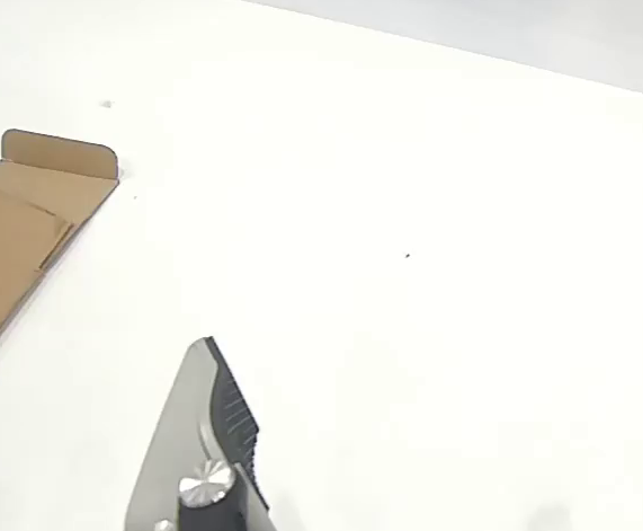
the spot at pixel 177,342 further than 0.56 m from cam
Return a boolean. False
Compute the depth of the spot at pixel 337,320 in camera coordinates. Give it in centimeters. The spot at pixel 337,320 has a depth from the camera of 30.4 cm.
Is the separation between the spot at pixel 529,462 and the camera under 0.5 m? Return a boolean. True
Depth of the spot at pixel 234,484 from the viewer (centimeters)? Relative to the camera, the spot at pixel 234,484 sits at a depth of 8.9 cm.
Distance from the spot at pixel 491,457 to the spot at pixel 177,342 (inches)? Taking depth into account, the spot at pixel 177,342 and the spot at pixel 491,457 are 6.8 in apart.
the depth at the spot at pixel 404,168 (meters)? The spot at pixel 404,168 lies at roughly 0.385 m from the camera.
